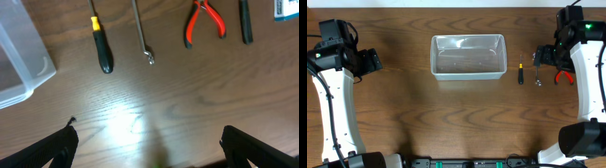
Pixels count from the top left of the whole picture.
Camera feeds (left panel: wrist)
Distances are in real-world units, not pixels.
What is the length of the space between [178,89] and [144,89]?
0.235 feet

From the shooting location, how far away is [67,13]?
0.26m

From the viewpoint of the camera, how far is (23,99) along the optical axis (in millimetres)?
189

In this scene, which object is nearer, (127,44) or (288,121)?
(127,44)

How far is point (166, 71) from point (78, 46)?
0.17m

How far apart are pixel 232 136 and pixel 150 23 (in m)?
0.24

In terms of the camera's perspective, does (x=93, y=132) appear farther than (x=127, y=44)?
Yes

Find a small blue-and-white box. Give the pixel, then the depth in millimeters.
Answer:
(285, 9), 275 millimeters

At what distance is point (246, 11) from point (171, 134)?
0.952 ft

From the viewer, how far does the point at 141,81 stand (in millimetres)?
305

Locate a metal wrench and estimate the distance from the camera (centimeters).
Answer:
(139, 28), 27.3 centimeters

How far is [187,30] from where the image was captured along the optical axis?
0.27 m

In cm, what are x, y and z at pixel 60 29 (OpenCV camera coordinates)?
(-15.3, -9.4, 26.2)

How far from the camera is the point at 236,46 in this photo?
0.994 feet

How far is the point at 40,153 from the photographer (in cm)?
6.5

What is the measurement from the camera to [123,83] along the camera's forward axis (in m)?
0.30

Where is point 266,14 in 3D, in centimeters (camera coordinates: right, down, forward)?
(22.8, -13.3, 29.1)

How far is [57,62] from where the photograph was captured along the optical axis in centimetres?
27.7

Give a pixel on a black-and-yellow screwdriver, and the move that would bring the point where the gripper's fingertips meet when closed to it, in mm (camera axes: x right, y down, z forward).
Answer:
[101,44], offset (-79, -102, 165)

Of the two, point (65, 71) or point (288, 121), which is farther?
point (288, 121)
